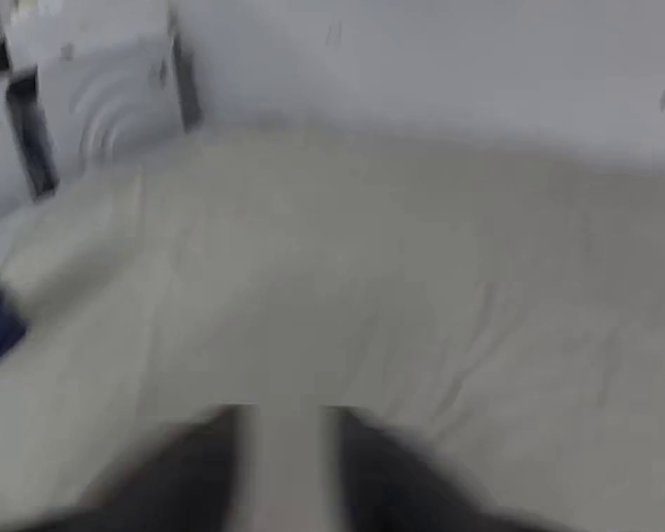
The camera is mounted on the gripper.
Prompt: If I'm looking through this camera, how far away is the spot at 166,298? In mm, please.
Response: approximately 489 mm

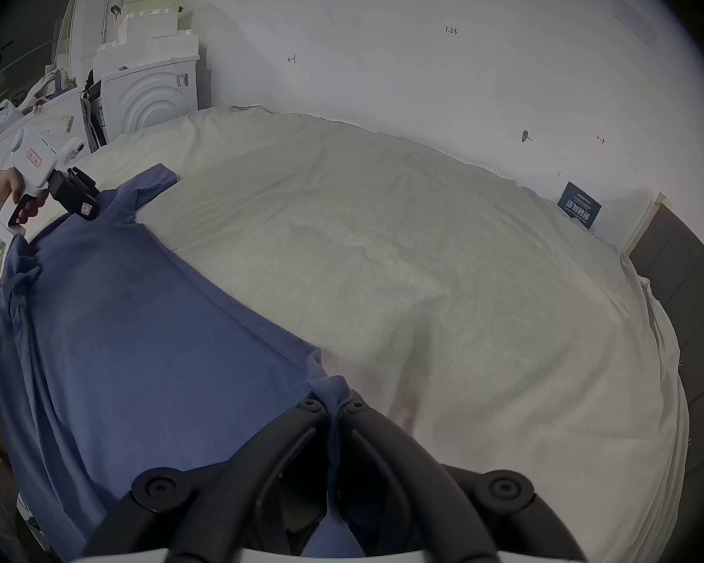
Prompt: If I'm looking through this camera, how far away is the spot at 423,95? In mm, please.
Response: approximately 669 mm

